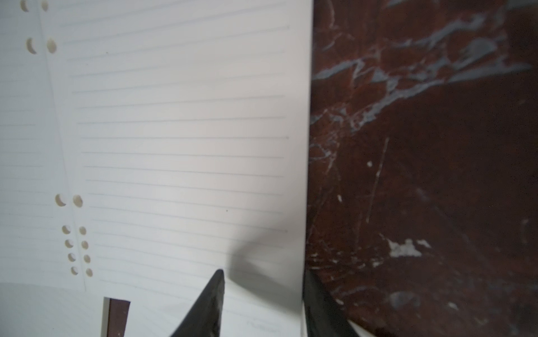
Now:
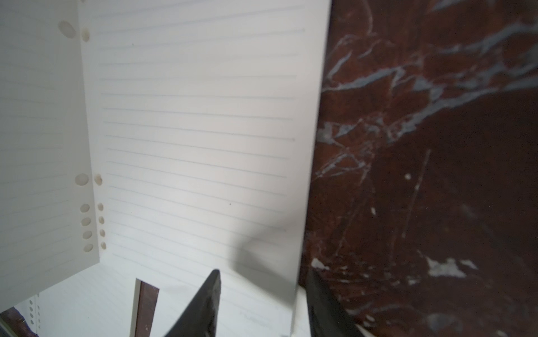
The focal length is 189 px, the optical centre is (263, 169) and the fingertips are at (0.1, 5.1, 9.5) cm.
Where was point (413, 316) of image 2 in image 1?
[377, 296]
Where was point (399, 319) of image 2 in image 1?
[365, 300]
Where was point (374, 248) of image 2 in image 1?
[341, 234]
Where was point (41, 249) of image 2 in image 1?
out of view
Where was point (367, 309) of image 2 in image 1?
[337, 293]
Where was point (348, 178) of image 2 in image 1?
[316, 167]
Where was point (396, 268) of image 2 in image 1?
[361, 252]
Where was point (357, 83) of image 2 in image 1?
[322, 75]
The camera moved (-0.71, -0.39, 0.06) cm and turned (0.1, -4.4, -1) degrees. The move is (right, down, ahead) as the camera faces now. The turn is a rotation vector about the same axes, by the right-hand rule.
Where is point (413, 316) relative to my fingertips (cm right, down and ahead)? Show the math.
Same point in image 1: (377, 296)
Lens distortion: small
With the camera's turn undone = (377, 296) rotated by (-0.1, 4.4, 1) degrees = (396, 305)
Shift in x = 396 - 413 = -17 px
Pixels from centre = 396 - 263 = 133 px
Depth = (focal length · move right - pixels from centre · move ahead) / shift = (189 · (-0.71) - 133 · 0.06) / (-17) = (-134.19 - 7.98) / (-17) = -142.17 / (-17) = 8.4 cm
Right of the camera ≈ 6.7 cm
Down from the camera ≈ 6.1 cm
Offset = (right, down, depth) - fingertips = (6.7, 6.1, 8.4) - (0.1, 5.1, 9.5) = (6.6, 1.0, -1.1) cm
Would closing now pinch that exact spot? no
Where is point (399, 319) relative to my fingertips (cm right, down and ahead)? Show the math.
Same point in image 1: (365, 300)
Lens distortion: small
With the camera's turn undone = (365, 300) rotated by (-0.1, 4.4, 1) degrees = (382, 308)
Shift in x = 382 - 399 = -17 px
Pixels from centre = 382 - 263 = 119 px
Depth = (focal length · move right - pixels from centre · move ahead) / shift = (189 · (-0.71) - 119 · 0.06) / (-17) = (-134.19 - 7.14) / (-17) = -141.33 / (-17) = 8.3 cm
Right of the camera ≈ 6.0 cm
Down from the camera ≈ 6.1 cm
Offset = (right, down, depth) - fingertips = (6.0, 6.1, 8.3) - (0.1, 5.1, 9.5) = (5.9, 1.0, -1.2) cm
Would closing now pinch that exact spot? no
